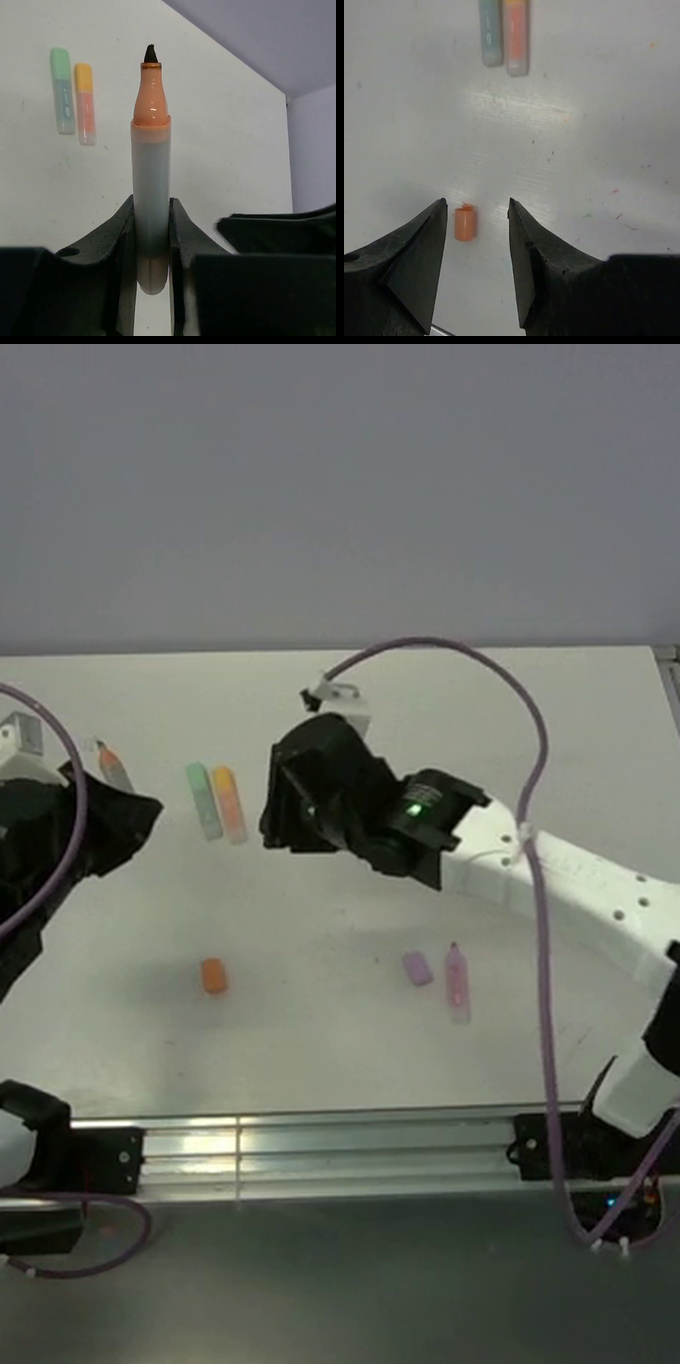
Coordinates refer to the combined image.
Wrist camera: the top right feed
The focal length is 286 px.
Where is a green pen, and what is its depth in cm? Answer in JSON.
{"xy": [491, 32], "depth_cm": 33.1}
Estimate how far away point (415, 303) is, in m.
0.09
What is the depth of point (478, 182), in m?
0.36
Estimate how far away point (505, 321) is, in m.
0.36
